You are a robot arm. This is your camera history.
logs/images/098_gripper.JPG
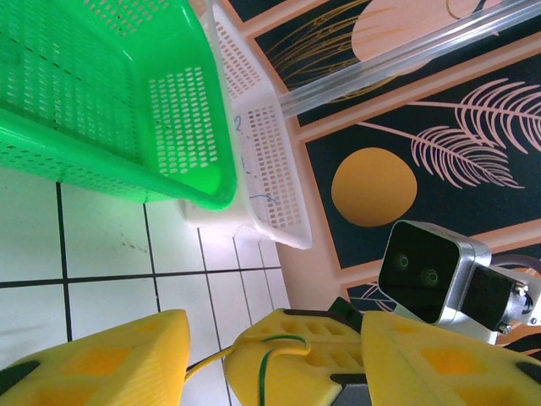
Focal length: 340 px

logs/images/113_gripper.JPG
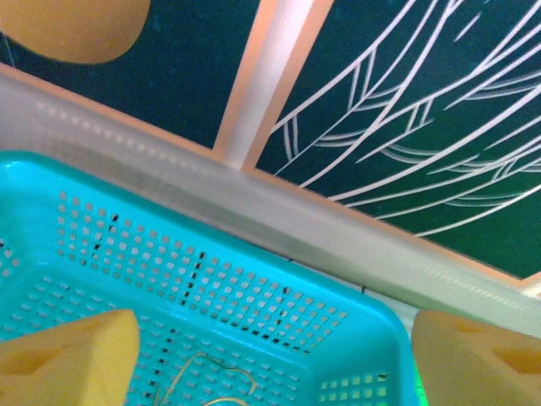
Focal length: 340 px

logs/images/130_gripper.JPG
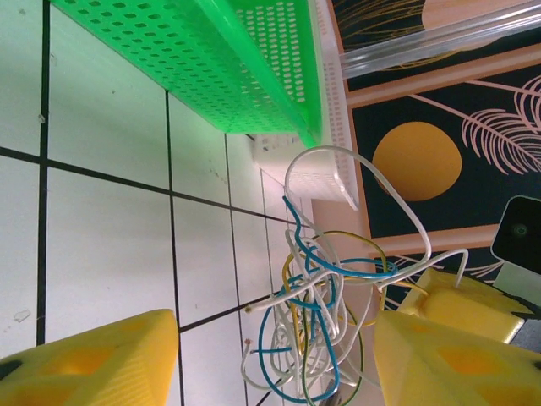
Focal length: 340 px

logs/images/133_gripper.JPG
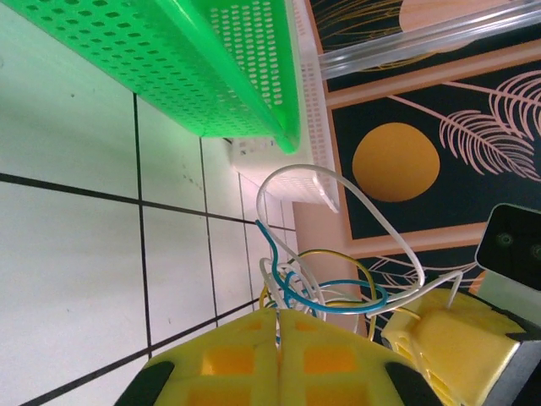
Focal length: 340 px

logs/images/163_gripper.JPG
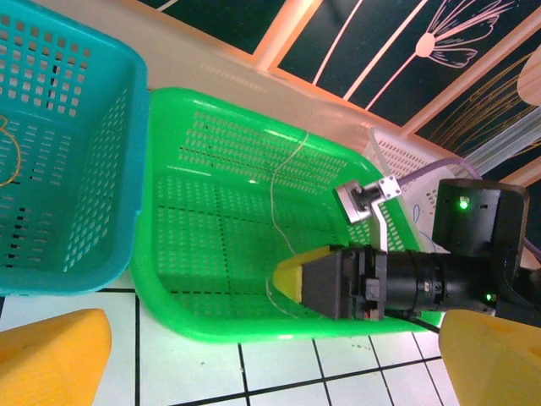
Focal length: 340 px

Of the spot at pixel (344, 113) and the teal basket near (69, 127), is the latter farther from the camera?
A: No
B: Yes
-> A
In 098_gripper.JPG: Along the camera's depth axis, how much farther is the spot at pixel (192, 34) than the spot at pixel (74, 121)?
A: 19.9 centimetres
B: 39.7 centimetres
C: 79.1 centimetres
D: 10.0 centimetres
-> D
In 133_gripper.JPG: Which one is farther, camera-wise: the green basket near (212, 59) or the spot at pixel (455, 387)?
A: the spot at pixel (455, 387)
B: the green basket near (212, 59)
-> B
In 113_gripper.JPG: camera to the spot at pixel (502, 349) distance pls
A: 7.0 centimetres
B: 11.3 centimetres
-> A
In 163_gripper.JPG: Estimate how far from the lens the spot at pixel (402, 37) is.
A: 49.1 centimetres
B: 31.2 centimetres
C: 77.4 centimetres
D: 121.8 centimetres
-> A
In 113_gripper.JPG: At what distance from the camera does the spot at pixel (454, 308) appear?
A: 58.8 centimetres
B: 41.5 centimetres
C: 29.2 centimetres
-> B
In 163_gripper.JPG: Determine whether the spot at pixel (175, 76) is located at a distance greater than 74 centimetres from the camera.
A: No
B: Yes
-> A
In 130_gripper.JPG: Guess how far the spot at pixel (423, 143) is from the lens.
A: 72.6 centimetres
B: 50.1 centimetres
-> A
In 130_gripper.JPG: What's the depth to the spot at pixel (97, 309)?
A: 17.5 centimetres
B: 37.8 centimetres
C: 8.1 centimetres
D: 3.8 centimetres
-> A
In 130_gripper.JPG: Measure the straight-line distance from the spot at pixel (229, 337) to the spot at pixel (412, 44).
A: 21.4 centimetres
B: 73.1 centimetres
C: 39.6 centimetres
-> B
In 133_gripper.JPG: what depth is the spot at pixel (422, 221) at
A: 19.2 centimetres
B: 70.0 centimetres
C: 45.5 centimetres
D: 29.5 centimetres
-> B
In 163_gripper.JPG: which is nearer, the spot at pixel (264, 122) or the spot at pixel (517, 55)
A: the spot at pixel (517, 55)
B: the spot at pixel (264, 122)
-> B
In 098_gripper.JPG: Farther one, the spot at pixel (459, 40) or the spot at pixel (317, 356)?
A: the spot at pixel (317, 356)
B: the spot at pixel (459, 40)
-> B
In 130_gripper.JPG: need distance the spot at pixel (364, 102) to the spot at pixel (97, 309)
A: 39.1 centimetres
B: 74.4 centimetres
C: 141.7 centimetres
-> B
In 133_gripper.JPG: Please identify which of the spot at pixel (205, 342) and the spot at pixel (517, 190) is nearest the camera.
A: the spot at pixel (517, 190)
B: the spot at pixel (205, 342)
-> B
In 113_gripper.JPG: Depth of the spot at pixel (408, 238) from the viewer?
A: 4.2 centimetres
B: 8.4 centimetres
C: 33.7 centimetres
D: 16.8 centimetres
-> C
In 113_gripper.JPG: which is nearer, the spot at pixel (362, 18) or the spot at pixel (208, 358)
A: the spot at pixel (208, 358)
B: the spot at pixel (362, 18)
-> B
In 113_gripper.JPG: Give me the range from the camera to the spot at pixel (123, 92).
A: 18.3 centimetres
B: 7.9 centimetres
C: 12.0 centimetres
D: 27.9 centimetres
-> D
